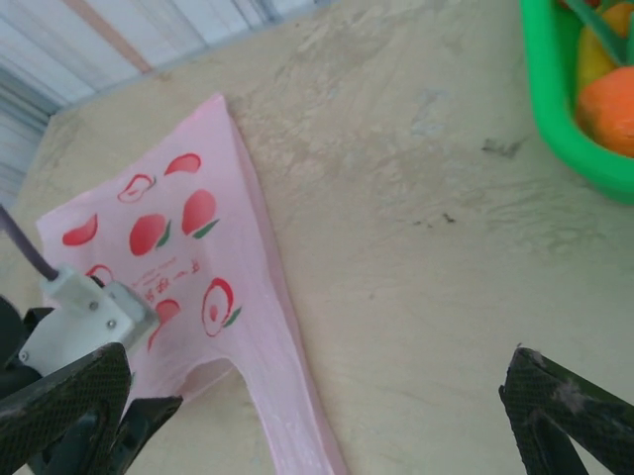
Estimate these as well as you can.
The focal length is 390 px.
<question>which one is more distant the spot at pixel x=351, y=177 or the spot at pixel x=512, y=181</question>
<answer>The spot at pixel x=351, y=177.</answer>
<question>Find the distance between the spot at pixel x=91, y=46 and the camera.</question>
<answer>65.8 centimetres.</answer>
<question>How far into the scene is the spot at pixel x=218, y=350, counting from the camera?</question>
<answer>33.8 centimetres.</answer>
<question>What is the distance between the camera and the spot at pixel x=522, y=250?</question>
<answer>28.5 centimetres.</answer>
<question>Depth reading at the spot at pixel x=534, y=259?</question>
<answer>27.8 centimetres.</answer>
